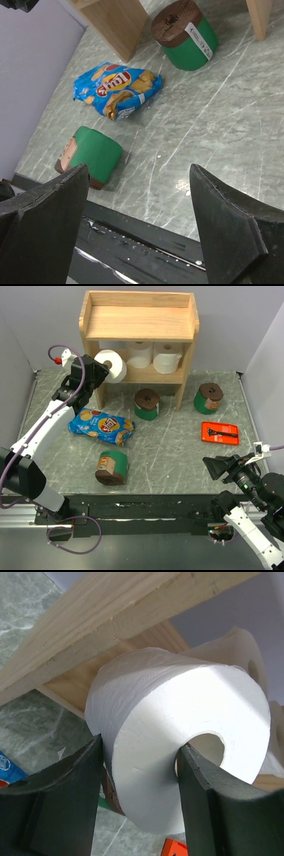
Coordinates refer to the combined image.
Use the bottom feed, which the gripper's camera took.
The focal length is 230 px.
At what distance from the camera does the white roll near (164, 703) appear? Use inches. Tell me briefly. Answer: In camera coordinates, the white roll near (164, 703) has a depth of 4.5 inches.
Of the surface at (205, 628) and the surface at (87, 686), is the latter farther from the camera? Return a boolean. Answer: false
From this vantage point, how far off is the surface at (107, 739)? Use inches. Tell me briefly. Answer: The z-distance from the camera to the surface at (107, 739) is 5.0 inches.
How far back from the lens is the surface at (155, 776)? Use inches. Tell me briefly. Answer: The surface at (155, 776) lies at roughly 5.0 inches from the camera.
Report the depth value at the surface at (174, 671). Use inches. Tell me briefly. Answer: The depth of the surface at (174, 671) is 4.5 inches.
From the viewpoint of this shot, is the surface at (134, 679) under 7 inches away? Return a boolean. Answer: true
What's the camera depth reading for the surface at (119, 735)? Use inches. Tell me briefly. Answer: The surface at (119, 735) is at a depth of 4.5 inches.
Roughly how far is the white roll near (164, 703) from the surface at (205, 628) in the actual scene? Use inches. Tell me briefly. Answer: Between the white roll near (164, 703) and the surface at (205, 628), the distance is 16.1 inches.
